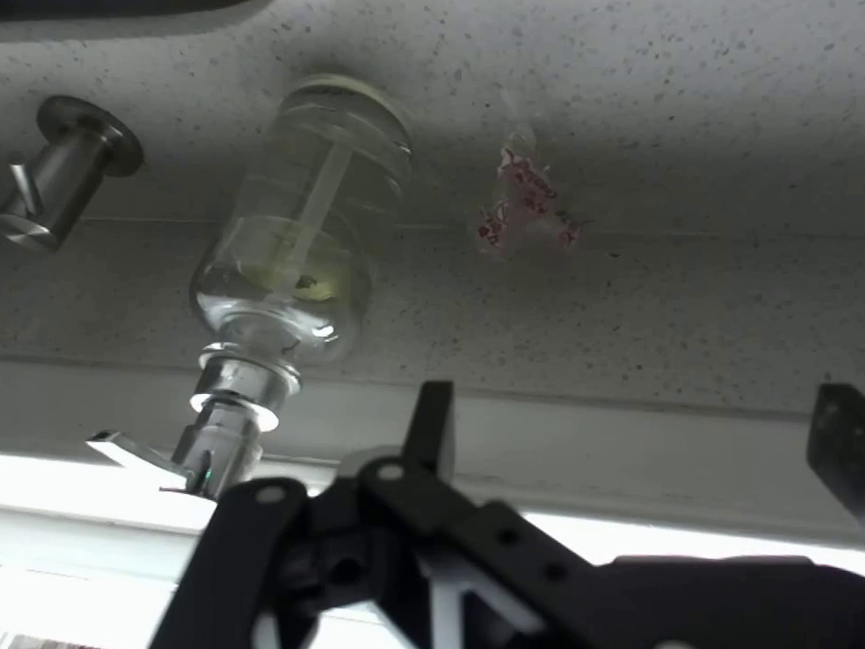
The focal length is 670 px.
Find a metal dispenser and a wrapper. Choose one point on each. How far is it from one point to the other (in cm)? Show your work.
Metal dispenser: at (68, 173), depth ~ 34.4 cm
Wrapper: at (529, 194), depth ~ 31.5 cm
Gap across the image ~ 23.8 cm
Depth gap = 34.4 - 31.5 = 2.9 cm
Straight-line distance = sqrt(gap across the image**2 + depth gap**2) = sqrt(23.8**2 + 2.9**2) = 24.0 cm
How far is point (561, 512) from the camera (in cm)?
27.5
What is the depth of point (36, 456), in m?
0.31
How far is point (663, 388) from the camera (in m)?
0.31
